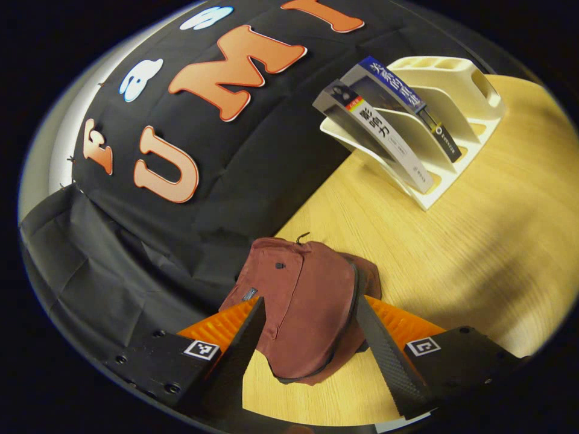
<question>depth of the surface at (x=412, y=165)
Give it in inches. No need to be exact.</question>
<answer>10</answer>
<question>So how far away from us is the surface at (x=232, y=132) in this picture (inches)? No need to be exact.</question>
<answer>21</answer>
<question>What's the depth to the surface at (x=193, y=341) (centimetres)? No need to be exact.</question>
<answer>7</answer>
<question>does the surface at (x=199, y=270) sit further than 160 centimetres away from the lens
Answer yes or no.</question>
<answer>No</answer>
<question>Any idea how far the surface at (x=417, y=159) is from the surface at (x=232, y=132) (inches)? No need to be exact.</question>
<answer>20</answer>
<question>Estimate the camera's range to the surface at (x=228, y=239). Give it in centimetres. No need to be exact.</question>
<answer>83</answer>
